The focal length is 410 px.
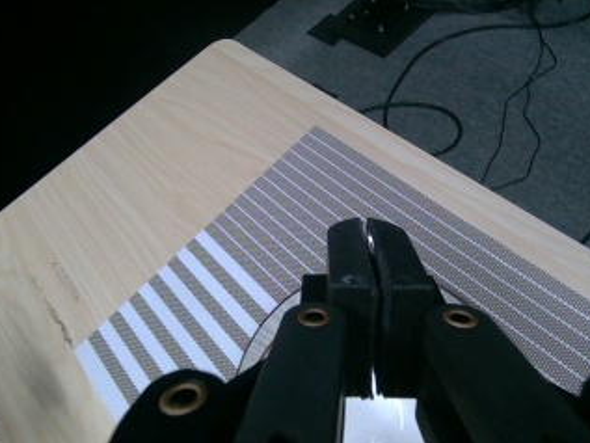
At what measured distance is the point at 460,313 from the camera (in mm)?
69

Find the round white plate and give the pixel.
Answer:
[267,337]

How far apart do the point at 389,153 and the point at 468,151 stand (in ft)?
2.867

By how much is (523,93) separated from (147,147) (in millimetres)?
1151

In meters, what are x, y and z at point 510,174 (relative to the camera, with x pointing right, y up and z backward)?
(0.589, 0.130, -1.064)

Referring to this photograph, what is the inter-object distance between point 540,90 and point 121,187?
1.222 metres

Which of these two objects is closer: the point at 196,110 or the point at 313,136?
the point at 313,136

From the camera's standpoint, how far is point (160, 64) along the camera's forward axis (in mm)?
1219

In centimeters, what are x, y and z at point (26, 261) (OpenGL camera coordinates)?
(-27.1, -4.1, -42.7)

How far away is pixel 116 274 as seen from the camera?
0.389 m

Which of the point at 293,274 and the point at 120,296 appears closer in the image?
the point at 293,274

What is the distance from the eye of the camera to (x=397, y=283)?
0.074 m

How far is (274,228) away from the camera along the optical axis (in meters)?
0.365

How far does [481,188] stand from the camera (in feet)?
1.080

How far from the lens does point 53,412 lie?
341 millimetres

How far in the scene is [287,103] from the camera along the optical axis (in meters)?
0.436

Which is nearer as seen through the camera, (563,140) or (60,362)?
(60,362)

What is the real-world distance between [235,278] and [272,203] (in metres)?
0.077
